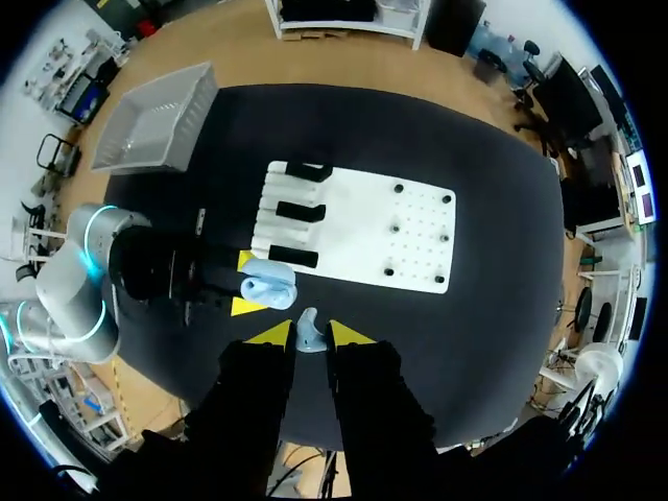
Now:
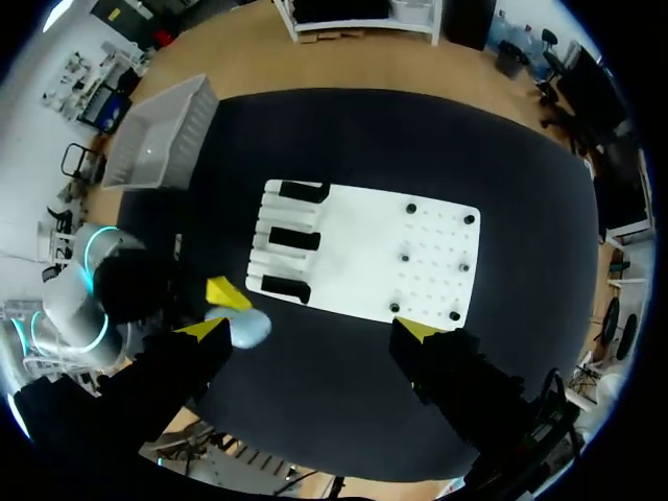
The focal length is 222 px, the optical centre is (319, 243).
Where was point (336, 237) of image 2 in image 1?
[336, 212]
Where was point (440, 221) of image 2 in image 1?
[423, 200]
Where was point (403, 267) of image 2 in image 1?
[394, 238]
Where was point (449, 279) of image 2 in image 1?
[432, 248]
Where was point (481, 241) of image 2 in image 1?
[457, 217]
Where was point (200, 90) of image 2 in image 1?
[205, 76]
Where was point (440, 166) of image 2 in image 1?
[423, 156]
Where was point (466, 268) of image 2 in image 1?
[445, 239]
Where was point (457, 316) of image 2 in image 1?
[442, 279]
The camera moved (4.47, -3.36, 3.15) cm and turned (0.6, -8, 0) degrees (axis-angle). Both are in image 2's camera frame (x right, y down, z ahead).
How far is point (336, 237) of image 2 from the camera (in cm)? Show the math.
In image 1: (336, 212)
Lens distortion: small
Without the rotation = (336, 212) rotated by (-0.6, 8, 0) degrees = (368, 214)
Parallax in x = 368 − 336 = 32 px
Pixels from centre = 368 − 319 = 49 px
Depth = (focal length × move right − pixels from centre × move ahead) ÷ parallax = (222 × 4.47 − 49 × 3.15) ÷ 32 = (992.34 − 154.35) ÷ 32 = 837.99 ÷ 32 = 26.2 cm
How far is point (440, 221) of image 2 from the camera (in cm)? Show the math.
In image 1: (423, 200)
Lens distortion: too large to triangulate
Depth by eye ≈ 24.3 cm
